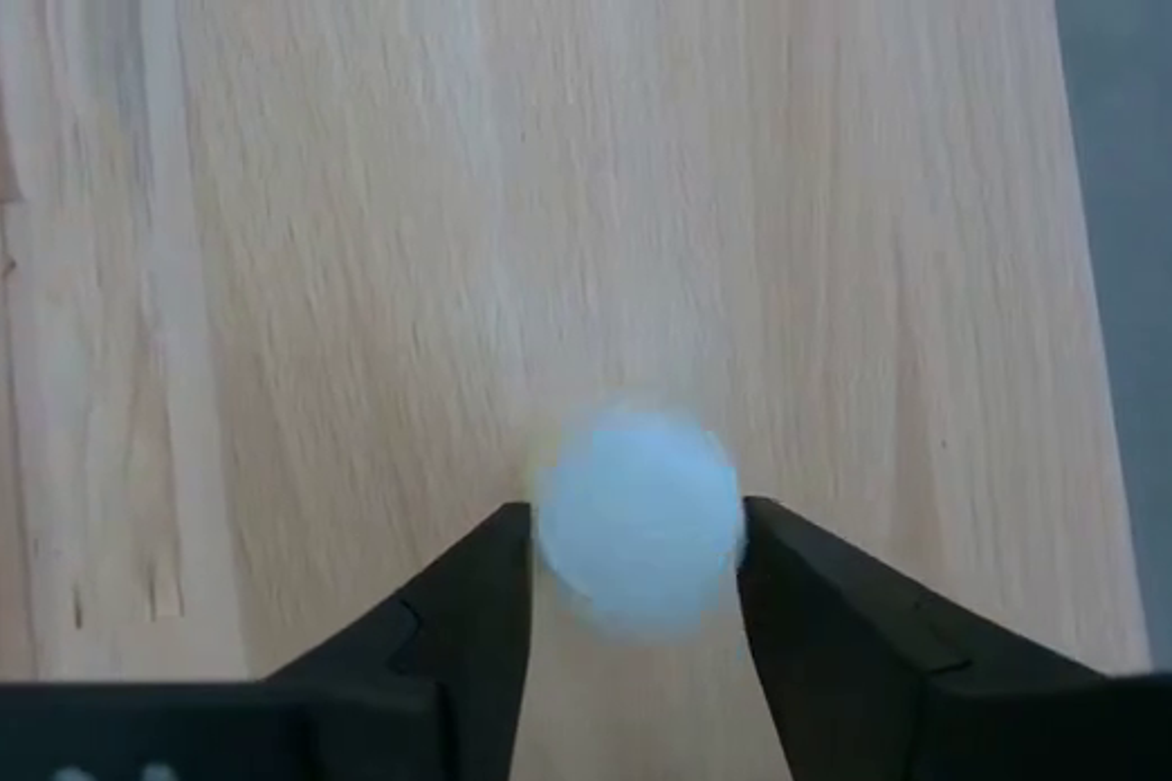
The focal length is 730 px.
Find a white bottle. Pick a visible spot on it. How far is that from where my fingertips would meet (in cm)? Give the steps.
Where the fingertips would meet: at (634, 533), depth ≈ 10.9 cm
White bottle: at (641, 521), depth ≈ 8.8 cm
Forward = object depth - fingertip depth = 8.8 - 10.9 = -2.1 cm
Right of the fingertips ≈ -0.1 cm
Down from the fingertips ≈ -0.5 cm
Total distance = sqrt(forward^2 + right^2 + down^2) = sqrt((-2.1)^2 + (-0.1)^2 + (-0.5)^2) = 2.2 cm
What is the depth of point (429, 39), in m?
0.153
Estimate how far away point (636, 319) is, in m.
0.157
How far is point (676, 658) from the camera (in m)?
0.154
